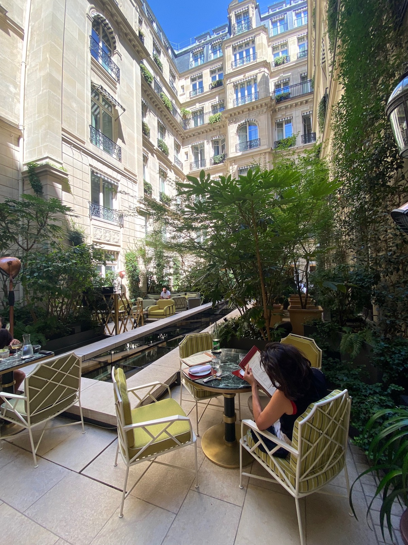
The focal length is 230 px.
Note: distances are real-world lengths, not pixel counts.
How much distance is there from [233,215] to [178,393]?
2563 millimetres

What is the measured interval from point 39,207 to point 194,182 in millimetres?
5470

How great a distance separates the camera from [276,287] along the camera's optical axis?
12.6 feet

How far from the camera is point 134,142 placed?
510 inches

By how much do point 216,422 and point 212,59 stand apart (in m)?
30.2

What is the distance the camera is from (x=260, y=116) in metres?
17.1

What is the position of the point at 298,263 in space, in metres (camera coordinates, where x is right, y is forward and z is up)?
(2.40, 5.80, 0.23)

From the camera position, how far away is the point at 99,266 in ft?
33.2

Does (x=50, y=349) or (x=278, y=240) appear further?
(x=50, y=349)

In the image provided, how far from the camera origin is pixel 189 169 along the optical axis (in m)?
21.2

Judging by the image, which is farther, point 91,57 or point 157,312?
point 91,57

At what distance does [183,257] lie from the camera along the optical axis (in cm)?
1158

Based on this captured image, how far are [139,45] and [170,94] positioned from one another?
6.13 meters

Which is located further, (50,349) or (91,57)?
(91,57)

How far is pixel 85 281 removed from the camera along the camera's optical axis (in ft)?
18.3

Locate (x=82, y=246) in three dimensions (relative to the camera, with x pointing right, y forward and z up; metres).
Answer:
(-3.21, 6.02, 0.69)

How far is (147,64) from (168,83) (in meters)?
3.33

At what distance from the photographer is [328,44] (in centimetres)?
594

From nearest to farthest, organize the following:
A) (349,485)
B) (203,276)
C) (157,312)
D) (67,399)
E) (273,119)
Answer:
(349,485), (67,399), (203,276), (157,312), (273,119)

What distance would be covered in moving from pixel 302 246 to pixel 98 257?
16.6 feet

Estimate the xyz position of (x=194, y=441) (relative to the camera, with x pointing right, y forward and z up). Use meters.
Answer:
(-0.07, 1.75, -1.31)

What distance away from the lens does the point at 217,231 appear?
10.5 feet

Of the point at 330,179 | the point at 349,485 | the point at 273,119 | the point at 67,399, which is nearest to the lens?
the point at 349,485
